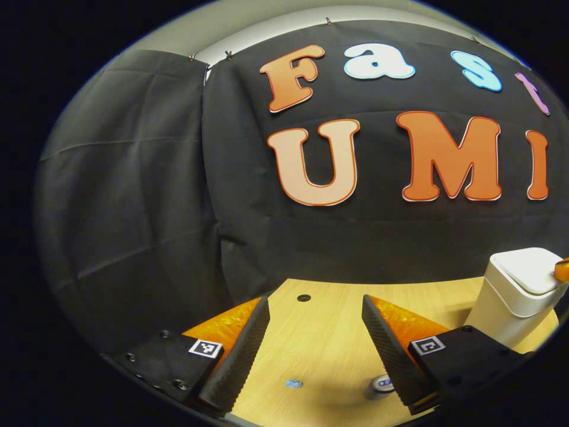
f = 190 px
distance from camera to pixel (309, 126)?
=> Around 514 mm.
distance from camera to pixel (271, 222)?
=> Around 681 mm.
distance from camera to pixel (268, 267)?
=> Around 727 mm.
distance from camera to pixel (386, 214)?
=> Around 493 mm.
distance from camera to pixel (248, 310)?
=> Around 120 mm.
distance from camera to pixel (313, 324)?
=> Around 437 mm.
